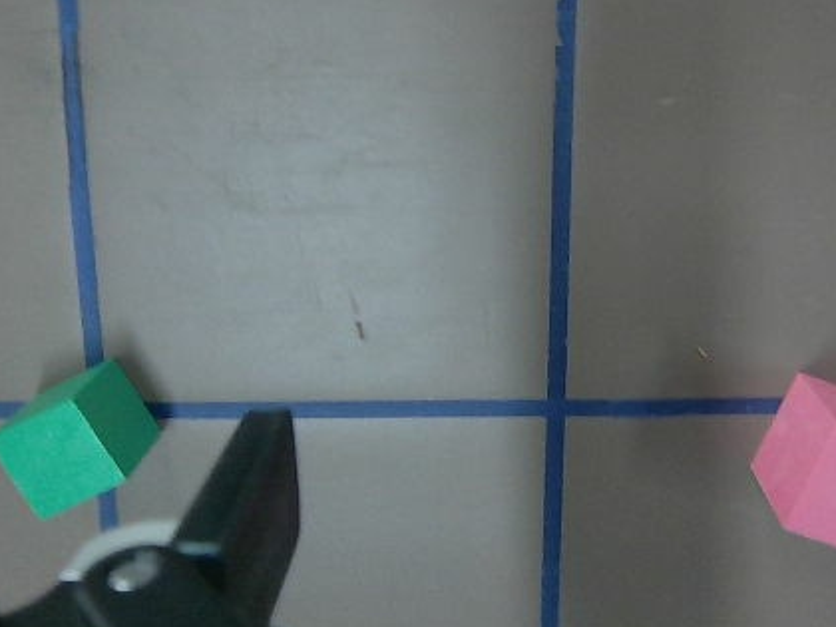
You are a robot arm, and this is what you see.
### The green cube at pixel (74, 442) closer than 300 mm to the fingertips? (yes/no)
No

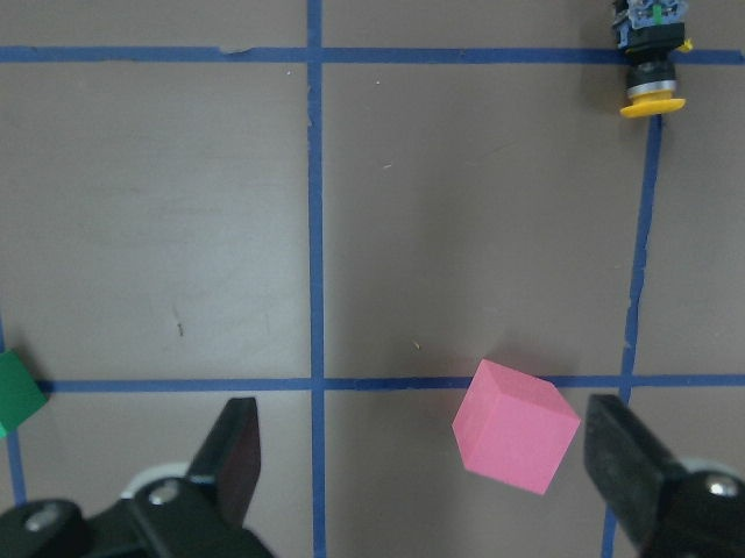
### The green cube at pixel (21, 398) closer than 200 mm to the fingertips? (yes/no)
No

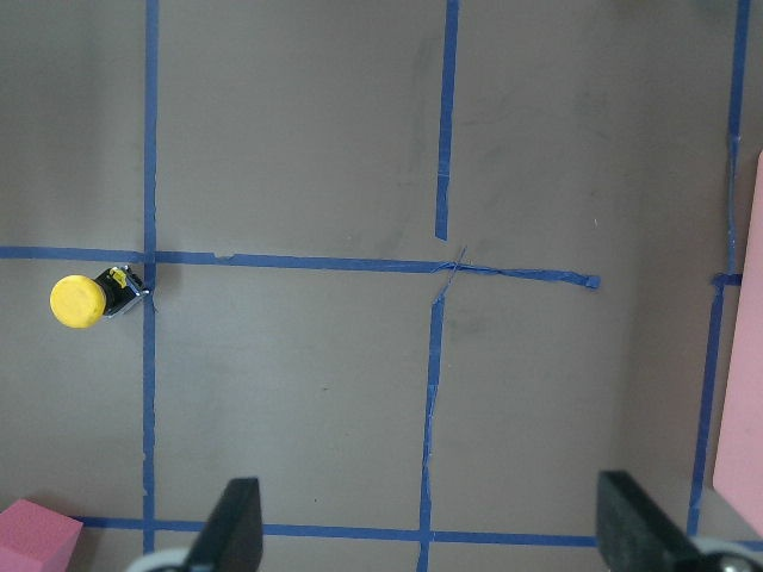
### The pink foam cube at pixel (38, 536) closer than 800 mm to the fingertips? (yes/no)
Yes

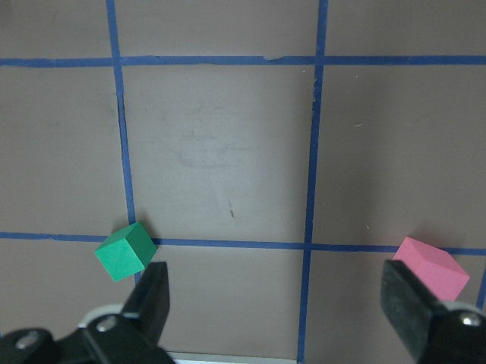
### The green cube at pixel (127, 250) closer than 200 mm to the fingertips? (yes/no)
No

